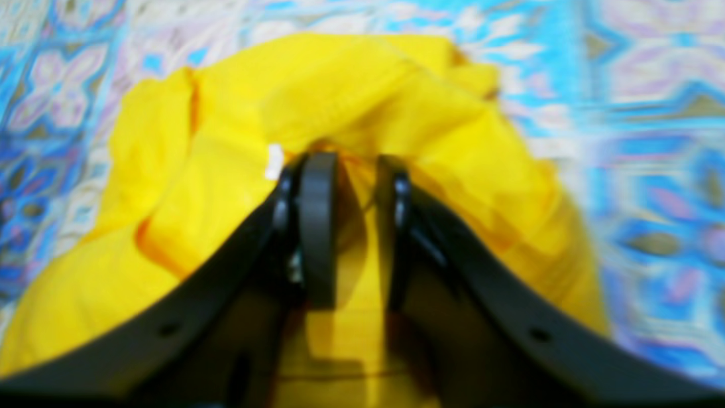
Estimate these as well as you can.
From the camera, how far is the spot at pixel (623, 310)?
14.0 cm

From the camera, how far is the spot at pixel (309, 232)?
9.4 cm

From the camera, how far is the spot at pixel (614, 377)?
4.9 cm

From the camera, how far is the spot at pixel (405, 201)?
9.3 cm

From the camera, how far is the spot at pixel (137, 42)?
24.1 cm

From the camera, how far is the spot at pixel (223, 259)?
7.6 cm

